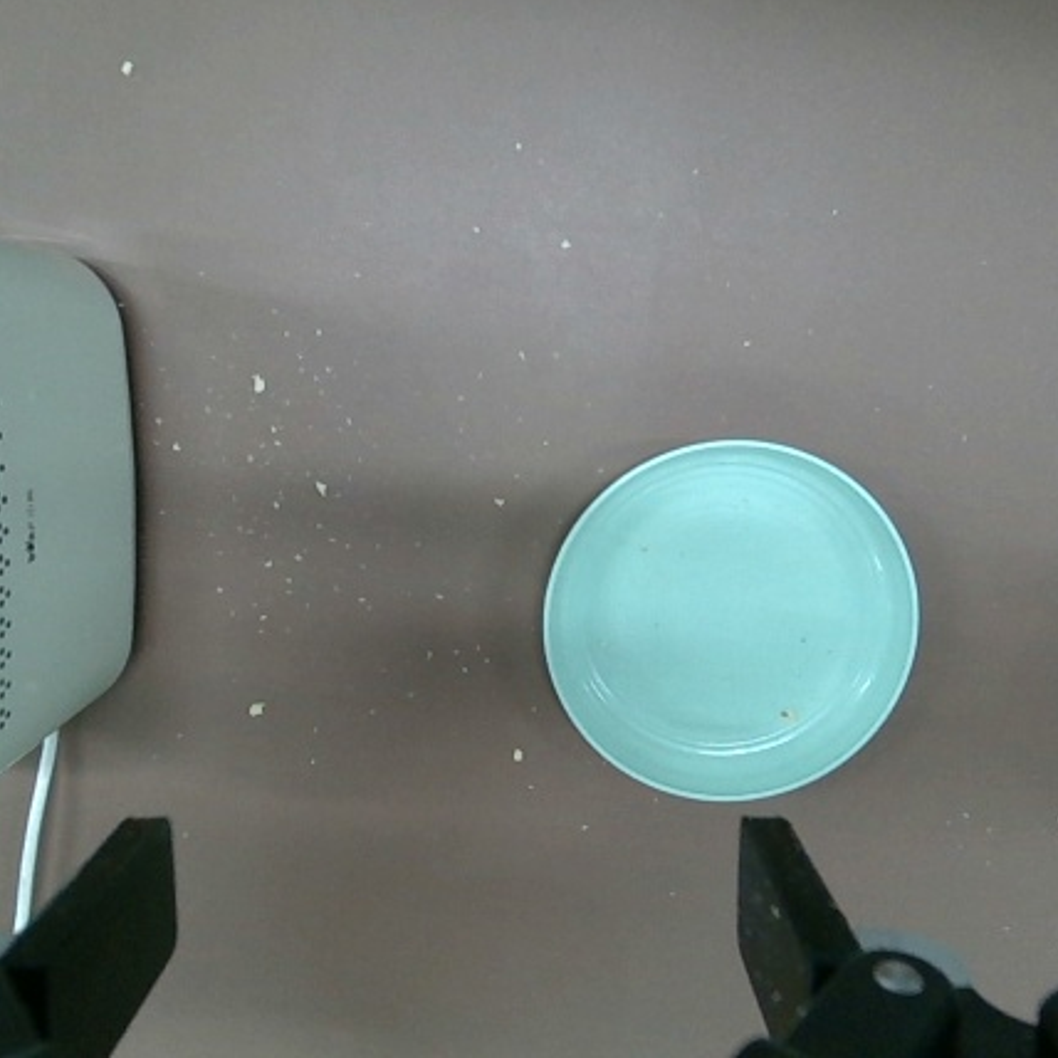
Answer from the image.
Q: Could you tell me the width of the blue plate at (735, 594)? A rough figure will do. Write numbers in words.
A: Twenty centimetres.
